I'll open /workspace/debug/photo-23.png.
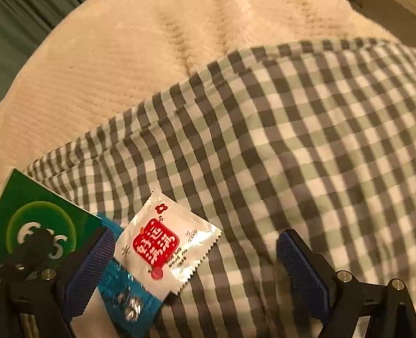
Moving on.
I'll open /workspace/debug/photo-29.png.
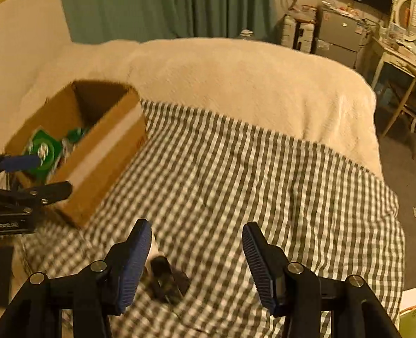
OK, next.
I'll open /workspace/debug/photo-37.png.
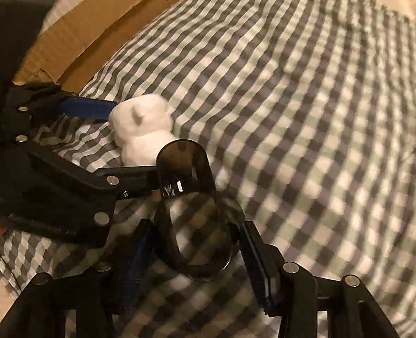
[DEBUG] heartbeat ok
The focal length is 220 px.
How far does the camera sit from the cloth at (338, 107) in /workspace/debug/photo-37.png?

5.6 inches

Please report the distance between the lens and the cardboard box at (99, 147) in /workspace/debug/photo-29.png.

13.3 inches

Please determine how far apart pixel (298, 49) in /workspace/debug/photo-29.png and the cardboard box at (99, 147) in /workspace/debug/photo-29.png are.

73.3 inches

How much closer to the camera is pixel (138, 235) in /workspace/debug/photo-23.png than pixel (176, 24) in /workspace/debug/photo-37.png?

2.6 inches

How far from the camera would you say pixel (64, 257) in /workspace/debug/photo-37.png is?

4.7 inches

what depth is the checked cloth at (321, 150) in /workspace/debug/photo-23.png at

4.6 inches

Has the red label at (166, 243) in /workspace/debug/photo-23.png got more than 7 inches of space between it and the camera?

nope

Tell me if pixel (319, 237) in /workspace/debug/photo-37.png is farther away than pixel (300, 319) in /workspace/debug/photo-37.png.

yep

